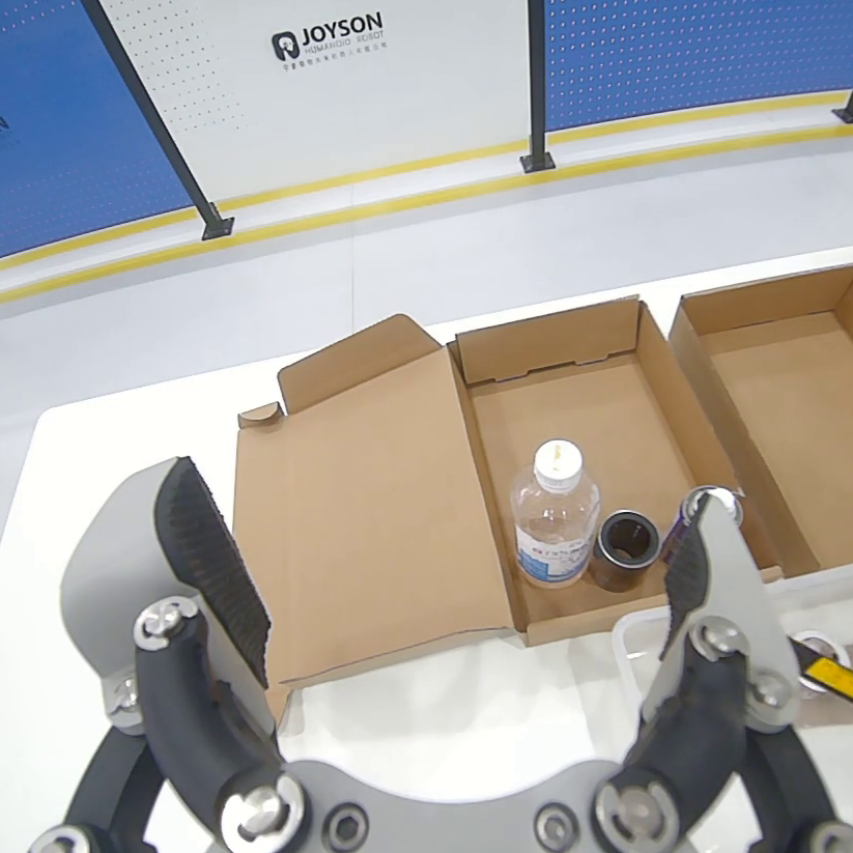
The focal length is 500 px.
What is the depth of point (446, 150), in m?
2.150
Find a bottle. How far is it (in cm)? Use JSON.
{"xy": [557, 499], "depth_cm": 33.5}
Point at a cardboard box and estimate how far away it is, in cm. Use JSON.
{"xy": [372, 514], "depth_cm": 47.5}
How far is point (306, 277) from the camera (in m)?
1.990
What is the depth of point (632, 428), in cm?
52.9
